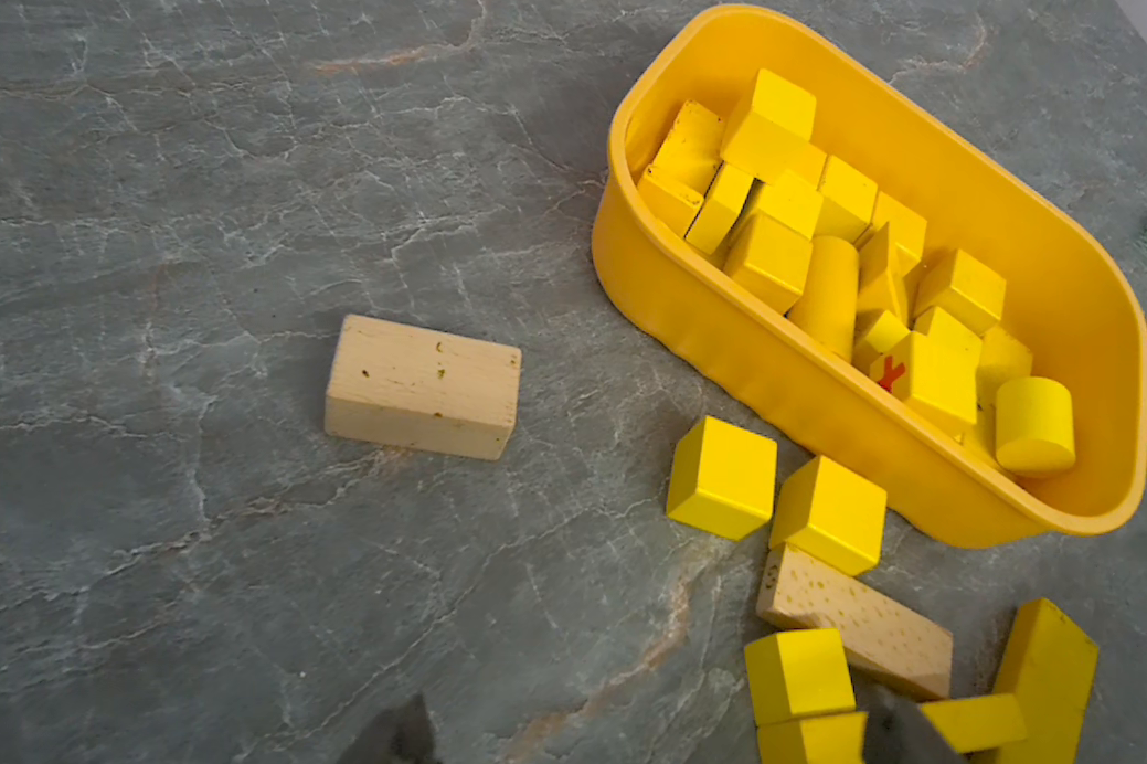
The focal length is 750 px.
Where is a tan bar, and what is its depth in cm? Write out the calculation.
Pixel: (850, 622)
Opposite edges: (765, 575), (950, 675)
Size in pixels = sqrt((950 - 765)^2 + (675 - 575)^2) = 210 px
Real size: about 7.9 cm
Depth = focal length * real size / size in pixels = 750 * 7.9 / 210 = 28.2 cm
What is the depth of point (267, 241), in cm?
28.0
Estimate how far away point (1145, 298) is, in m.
0.469
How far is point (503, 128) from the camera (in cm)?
34.9
